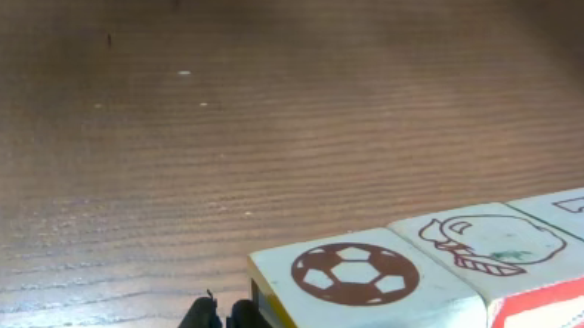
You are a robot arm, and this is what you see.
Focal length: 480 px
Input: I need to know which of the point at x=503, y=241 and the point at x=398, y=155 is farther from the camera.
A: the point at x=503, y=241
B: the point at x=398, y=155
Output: B
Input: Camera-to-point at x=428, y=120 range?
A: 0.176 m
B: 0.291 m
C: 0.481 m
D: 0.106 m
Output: B
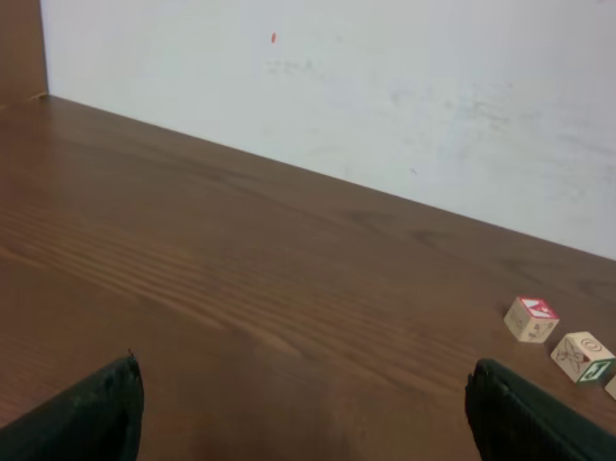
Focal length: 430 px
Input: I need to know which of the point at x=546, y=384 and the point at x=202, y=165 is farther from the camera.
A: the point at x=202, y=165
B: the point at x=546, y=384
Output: A
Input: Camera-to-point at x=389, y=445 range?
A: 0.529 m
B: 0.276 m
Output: B
